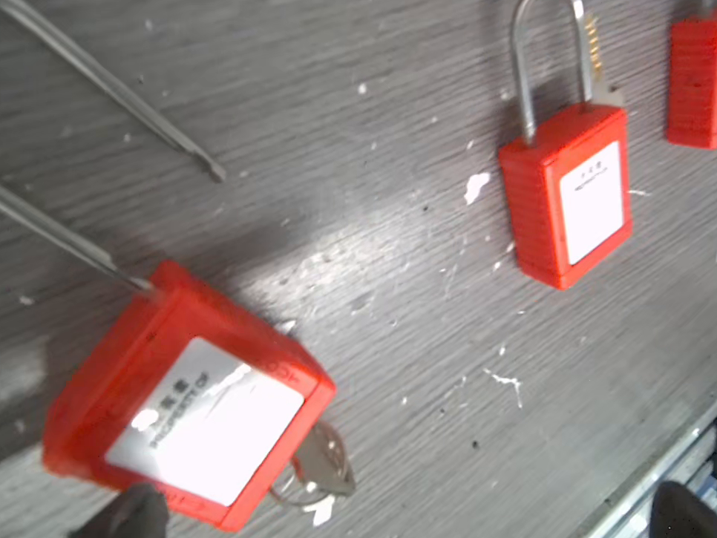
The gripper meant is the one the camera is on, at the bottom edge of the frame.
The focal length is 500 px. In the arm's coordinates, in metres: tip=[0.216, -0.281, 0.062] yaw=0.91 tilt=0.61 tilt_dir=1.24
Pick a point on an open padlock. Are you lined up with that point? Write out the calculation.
Open padlock: at (192, 414)
Going straight down, the gripper lands at: (319, 422)
Gap right in the image ≈ -0.028 m
Gap up in the image ≈ 0.011 m
Image right, in the arm's axes = (cos(yaw), sin(yaw)) = (cos(0.91), sin(0.91)) = (0.614, 0.790)
Image up, in the arm's axes = (-sin(yaw), cos(yaw)) = (-0.790, 0.614)
Move = gap right * image right + gap up * image up = -0.028 * (0.614, 0.790) + 0.011 * (-0.790, 0.614) = (-0.026, -0.015) m
Target = tip + move = (0.216, -0.281) + (-0.026, -0.015) = (0.190, -0.296) m
Length of the move = sqrt((-0.026)^2 + (-0.015)^2) = 0.030 m
Lined up (within 0.02 m)? 0.030 >= 0.02, so no
